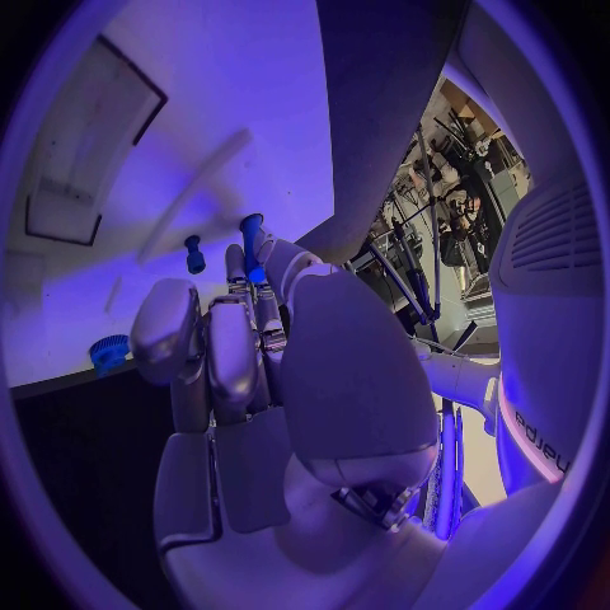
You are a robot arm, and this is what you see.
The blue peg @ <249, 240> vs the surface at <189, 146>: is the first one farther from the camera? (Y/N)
Y.
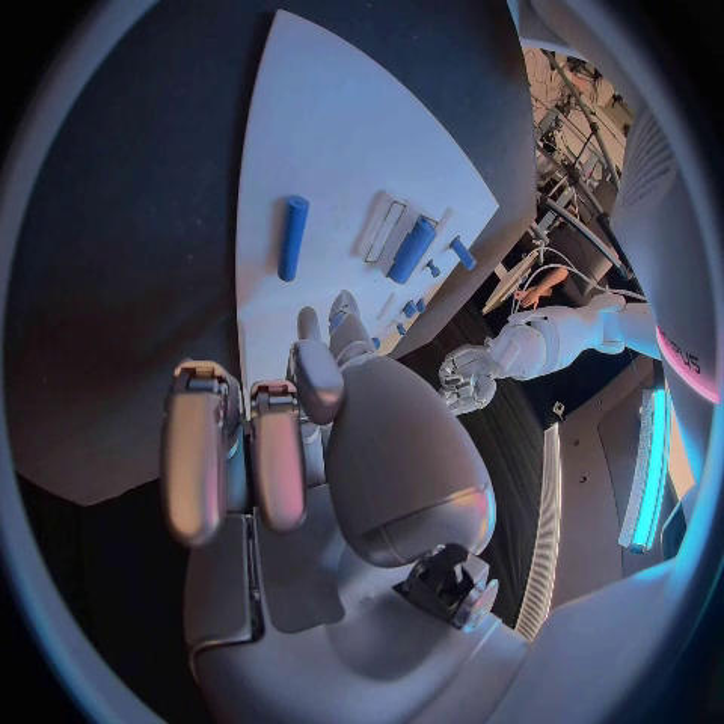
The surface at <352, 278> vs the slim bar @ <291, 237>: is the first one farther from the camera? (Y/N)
Y.
